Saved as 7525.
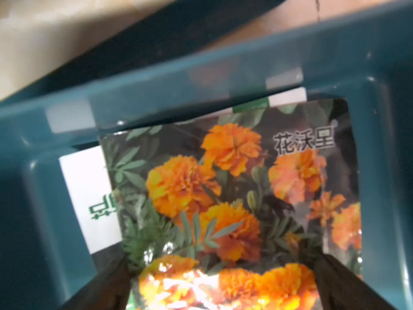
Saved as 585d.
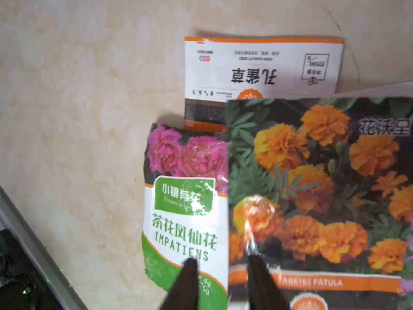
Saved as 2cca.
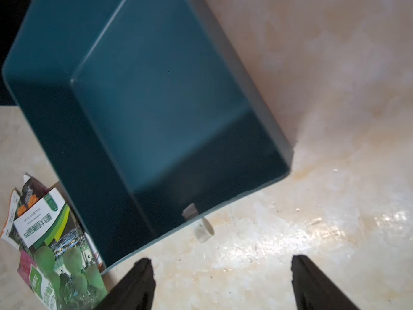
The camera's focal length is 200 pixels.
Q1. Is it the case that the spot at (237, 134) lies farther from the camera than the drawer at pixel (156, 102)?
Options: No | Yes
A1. No

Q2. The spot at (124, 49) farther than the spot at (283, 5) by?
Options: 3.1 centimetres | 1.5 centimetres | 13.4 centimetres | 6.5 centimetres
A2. 6.5 centimetres

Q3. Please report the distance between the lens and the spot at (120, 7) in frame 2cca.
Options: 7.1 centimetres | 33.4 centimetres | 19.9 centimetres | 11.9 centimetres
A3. 19.9 centimetres

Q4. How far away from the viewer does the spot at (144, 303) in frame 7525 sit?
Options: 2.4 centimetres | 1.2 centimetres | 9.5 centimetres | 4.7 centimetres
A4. 9.5 centimetres

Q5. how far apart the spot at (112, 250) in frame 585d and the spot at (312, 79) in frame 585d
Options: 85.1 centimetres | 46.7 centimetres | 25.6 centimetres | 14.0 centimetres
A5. 25.6 centimetres

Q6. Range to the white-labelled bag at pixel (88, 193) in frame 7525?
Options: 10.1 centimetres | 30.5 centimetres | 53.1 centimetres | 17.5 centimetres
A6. 10.1 centimetres

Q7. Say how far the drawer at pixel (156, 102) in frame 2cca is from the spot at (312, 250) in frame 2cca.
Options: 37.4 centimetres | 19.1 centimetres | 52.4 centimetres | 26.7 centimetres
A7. 19.1 centimetres

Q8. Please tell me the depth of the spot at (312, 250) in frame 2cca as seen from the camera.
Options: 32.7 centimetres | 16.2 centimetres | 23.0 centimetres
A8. 16.2 centimetres

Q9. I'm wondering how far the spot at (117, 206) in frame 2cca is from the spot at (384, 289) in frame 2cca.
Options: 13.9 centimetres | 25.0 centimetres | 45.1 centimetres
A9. 25.0 centimetres

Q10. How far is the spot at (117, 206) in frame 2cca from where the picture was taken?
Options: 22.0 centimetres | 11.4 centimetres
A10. 22.0 centimetres

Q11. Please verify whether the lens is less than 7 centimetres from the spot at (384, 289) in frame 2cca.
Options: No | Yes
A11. No

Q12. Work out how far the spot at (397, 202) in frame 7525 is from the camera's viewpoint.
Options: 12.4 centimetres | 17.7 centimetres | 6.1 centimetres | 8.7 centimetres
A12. 8.7 centimetres

